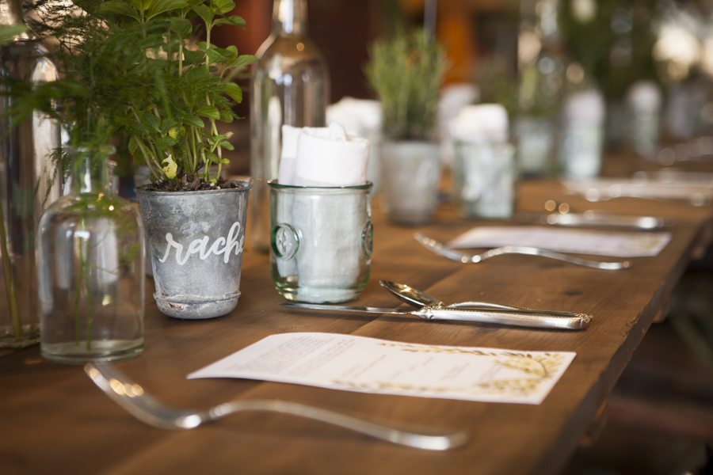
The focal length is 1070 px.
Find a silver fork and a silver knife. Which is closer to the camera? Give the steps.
Silver fork: at (198, 417), depth ~ 51.2 cm
Silver knife: at (472, 316), depth ~ 67.8 cm
Depths: 51.2 < 67.8
Closer: silver fork
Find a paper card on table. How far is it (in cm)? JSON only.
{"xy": [397, 367], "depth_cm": 58.4}
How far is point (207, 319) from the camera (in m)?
0.69
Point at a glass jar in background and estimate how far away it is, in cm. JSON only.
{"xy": [91, 268], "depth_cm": 57.5}
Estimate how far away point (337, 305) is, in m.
0.72
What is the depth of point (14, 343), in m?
0.63
